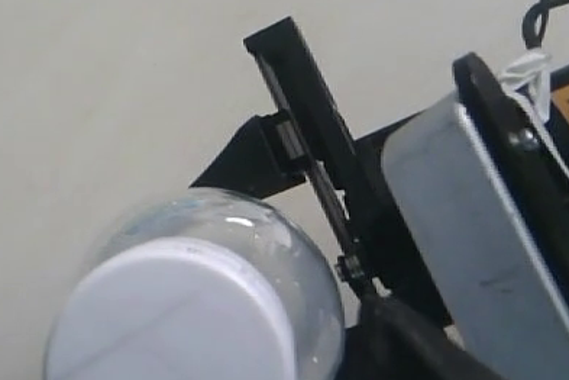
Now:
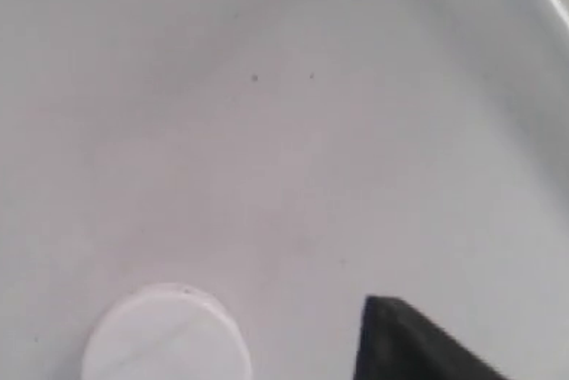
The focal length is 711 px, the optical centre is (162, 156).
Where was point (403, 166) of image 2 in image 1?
out of view
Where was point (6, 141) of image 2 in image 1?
out of view
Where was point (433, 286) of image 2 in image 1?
out of view
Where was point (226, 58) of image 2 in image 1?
out of view
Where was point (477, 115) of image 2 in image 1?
out of view
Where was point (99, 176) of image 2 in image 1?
out of view
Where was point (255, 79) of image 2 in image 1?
out of view
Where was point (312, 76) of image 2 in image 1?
out of view
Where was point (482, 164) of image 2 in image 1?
out of view
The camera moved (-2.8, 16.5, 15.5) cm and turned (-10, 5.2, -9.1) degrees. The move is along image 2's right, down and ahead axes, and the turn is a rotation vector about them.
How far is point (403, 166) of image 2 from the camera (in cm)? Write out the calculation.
Match in image 1: out of view, so can't triangulate
Depth by eye ~ 17.1 cm
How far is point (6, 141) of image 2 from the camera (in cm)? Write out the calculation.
Match in image 1: out of view, so can't triangulate
Depth by eye ~ 17.4 cm
